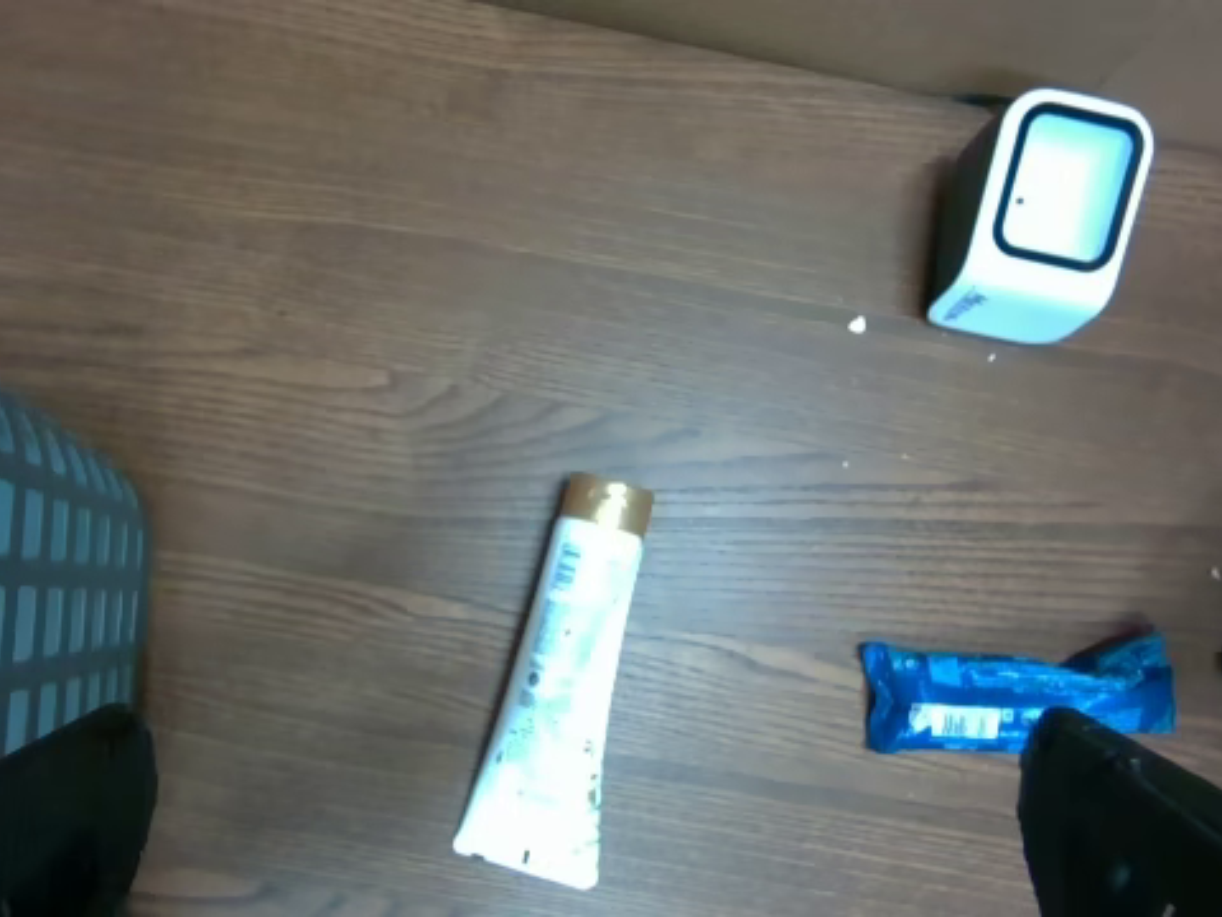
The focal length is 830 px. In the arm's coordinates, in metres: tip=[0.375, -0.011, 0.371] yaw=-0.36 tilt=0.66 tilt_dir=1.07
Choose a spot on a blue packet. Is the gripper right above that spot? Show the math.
Blue packet: pixel (958, 701)
Going straight down, the gripper lands at: (494, 648)
Gap right in the picture ≈ 0.255 m
Gap up in the picture ≈ -0.025 m
Picture right, in the arm's axes = (cos(yaw), sin(yaw)) = (cos(-0.36), sin(-0.36)) = (0.936, -0.352)
Picture up, in the arm's axes = (-sin(yaw), cos(yaw)) = (0.352, 0.936)
Move = gap right × picture right + gap up × picture up = 0.255 × (0.936, -0.352) + (-0.025) × (0.352, 0.936) = (0.230, -0.113) m
New position = tip + move = (0.375, -0.011) + (0.230, -0.113) = (0.605, -0.124) m
Distance to move = √(0.230² + (-0.113)²) = 0.256 m
Lined up (within 0.02 m)? 0.256 ≥ 0.02, so no
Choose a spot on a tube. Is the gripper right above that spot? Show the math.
Tube: pixel (528, 829)
Going straight down, the gripper lands at: (494, 648)
Gap right in the picture ≈ 0.021 m
Gap up in the picture ≈ -0.092 m
Picture right, in the arm's axes = (cos(yaw), sin(yaw)) = (cos(-0.36), sin(-0.36)) = (0.936, -0.352)
Picture up, in the arm's axes = (-sin(yaw), cos(yaw)) = (0.352, 0.936)
Move = gap right × picture right + gap up × picture up = 0.021 × (0.936, -0.352) + (-0.092) × (0.352, 0.936) = (-0.013, -0.094) m
New position = tip + move = (0.375, -0.011) + (-0.013, -0.094) = (0.362, -0.105) m
Distance to move = √((-0.013)² + (-0.094)²) = 0.095 m
Lined up (within 0.02 m)? 0.095 ≥ 0.02, so no
